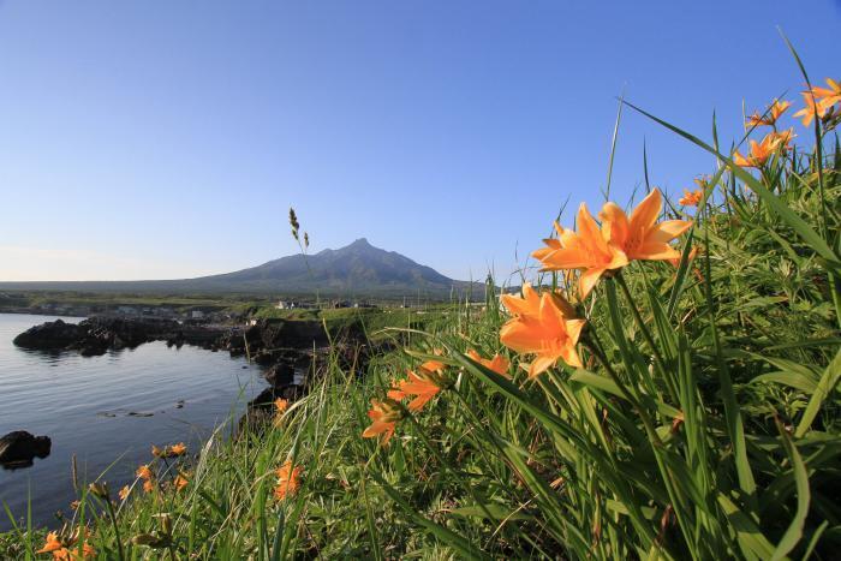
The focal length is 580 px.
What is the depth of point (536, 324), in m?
0.546
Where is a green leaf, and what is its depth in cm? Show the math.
Position in the image: (758, 190)
Edge pixels: (624, 101), (840, 260)
Apparent size = sqrt((840 - 624)^2 + (260 - 101)^2) = 268 px
Real size ≈ 25.0 cm
Depth = focal length * real size / apparent size = 580 * 25.0 / 268 = 54.1 cm
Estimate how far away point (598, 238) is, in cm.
54.0
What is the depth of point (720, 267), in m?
0.650
